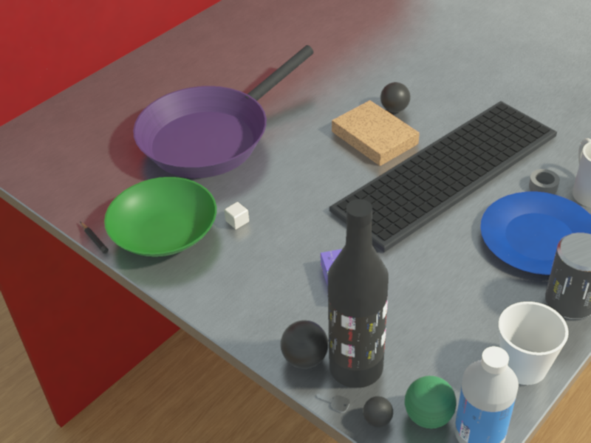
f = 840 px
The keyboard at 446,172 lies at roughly one hundred forty-four centimetres from the camera.
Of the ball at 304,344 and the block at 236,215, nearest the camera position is the ball.
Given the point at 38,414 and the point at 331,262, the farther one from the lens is the point at 38,414.
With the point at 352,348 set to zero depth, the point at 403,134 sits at forty-one centimetres.
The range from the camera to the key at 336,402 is one hundred thirteen centimetres.
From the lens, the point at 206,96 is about one hundred sixty centimetres away.
